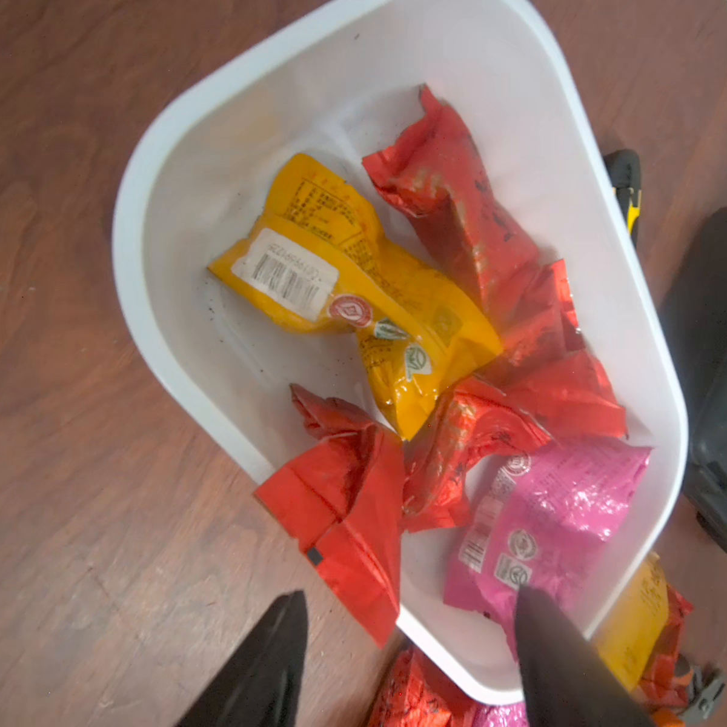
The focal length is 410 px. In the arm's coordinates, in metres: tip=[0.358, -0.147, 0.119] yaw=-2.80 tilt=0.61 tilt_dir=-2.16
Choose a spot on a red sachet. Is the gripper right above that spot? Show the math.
Red sachet: at (346, 510)
Going straight down, the gripper lands at: (381, 561)
Offset right in the picture ≈ -0.008 m
Offset up in the picture ≈ 0.013 m
Picture right, in the arm's axes = (cos(yaw), sin(yaw)) = (cos(-2.80), sin(-2.80)) = (-0.942, -0.335)
Picture up, in the arm's axes = (-sin(yaw), cos(yaw)) = (0.335, -0.942)
Move = offset right · picture right + offset up · picture up = -0.008 · (-0.942, -0.335) + 0.013 · (0.335, -0.942) = (0.012, -0.010) m
Target = tip + move = (0.358, -0.147) + (0.012, -0.010) = (0.370, -0.157) m
Length of the move = √(0.012² + (-0.010)²) = 0.016 m
Lined up (within 0.02 m)? 0.016 < 0.02, so yes
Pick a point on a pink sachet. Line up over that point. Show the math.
Pink sachet: at (540, 523)
Going straight down, the gripper lands at: (381, 561)
Offset right in the picture ≈ 0.109 m
Offset up in the picture ≈ -0.036 m (measured in the arm's xy plane; from this camera angle, the point appears above the landing spot)
Picture right, in the arm's axes = (cos(yaw), sin(yaw)) = (cos(-2.80), sin(-2.80)) = (-0.942, -0.335)
Picture up, in the arm's axes = (-sin(yaw), cos(yaw)) = (0.335, -0.942)
Move = offset right · picture right + offset up · picture up = 0.109 · (-0.942, -0.335) + (-0.036) · (0.335, -0.942) = (-0.115, -0.003) m
Target = tip + move = (0.358, -0.147) + (-0.115, -0.003) = (0.243, -0.150) m
Length of the move = √((-0.115)² + (-0.003)²) = 0.115 m
Lined up to begin with (within 0.02 m)? 0.115 ≥ 0.02, so no
